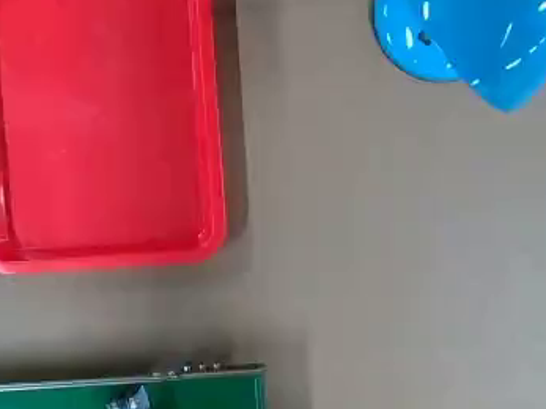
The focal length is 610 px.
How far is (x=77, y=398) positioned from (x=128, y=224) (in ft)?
0.610

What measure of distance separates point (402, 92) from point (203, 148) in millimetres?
212

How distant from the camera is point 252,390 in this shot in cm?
57.5

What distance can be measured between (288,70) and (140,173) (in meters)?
0.188

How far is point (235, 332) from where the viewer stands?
643 millimetres

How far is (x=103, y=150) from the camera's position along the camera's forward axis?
2.098 feet

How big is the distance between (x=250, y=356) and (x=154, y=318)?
4.35 inches

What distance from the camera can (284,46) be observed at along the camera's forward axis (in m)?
0.648

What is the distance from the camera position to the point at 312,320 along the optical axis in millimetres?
645

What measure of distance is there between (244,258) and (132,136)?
17.5cm

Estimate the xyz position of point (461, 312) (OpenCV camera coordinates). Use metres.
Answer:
(0.196, 0.113, 0.648)

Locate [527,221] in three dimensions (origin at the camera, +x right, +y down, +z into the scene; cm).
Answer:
(26.1, 1.8, 65.1)

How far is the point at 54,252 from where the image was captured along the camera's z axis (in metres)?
0.630

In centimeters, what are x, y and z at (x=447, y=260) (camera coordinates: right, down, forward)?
(18.0, 5.9, 64.9)

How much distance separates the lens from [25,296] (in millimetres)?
638

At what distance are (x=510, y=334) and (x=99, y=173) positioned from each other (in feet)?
1.519

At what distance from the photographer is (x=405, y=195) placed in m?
0.649

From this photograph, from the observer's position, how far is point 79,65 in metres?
0.640
